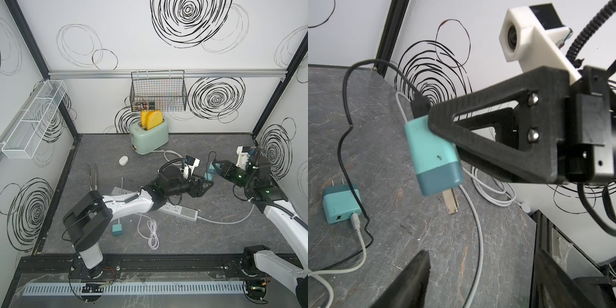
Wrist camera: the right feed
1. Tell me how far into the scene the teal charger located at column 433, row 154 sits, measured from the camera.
10.4 cm
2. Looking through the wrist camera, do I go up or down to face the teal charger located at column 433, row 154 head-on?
up
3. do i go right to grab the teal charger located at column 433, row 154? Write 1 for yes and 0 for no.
0
